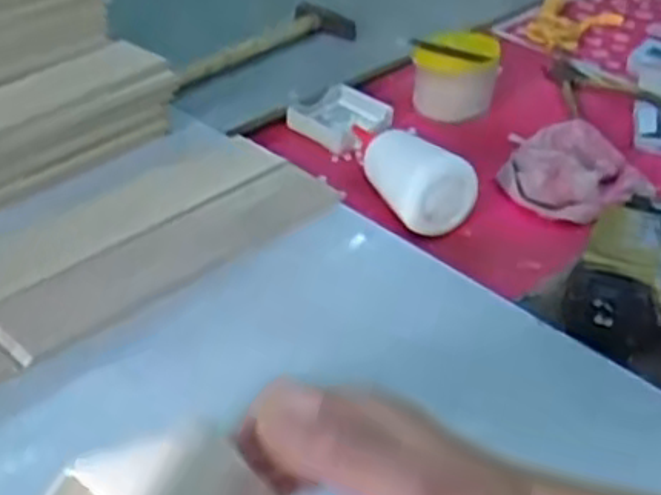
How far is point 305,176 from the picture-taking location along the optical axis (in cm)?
69.0

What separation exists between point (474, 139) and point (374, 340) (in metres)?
0.33

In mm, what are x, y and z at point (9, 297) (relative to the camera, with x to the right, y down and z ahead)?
(-206, 32, 570)

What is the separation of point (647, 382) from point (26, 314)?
38.8cm

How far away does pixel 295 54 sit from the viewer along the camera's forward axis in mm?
854

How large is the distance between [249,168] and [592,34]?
506mm

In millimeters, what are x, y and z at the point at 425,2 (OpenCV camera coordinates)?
(119, -310, 1110)

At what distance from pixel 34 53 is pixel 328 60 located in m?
0.28

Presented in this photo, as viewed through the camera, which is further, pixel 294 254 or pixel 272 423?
pixel 294 254

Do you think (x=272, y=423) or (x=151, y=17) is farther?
(x=151, y=17)

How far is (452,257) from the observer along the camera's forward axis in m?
0.68

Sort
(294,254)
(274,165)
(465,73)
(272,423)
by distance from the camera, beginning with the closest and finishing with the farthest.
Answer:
1. (272,423)
2. (294,254)
3. (274,165)
4. (465,73)

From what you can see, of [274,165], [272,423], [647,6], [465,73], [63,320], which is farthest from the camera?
[647,6]

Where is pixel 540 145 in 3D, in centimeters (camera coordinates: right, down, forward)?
(18.1, -8.8, 75.9)

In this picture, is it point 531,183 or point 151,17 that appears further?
point 151,17

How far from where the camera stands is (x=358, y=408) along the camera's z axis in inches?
13.60

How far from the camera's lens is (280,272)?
59.3cm

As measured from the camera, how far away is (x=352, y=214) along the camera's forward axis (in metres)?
0.66

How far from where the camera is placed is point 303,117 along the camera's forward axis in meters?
0.81

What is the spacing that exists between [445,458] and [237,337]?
0.24 m

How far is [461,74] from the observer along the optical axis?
80.7cm

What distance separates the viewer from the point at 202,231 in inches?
24.23

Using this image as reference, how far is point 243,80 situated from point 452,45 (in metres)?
0.20
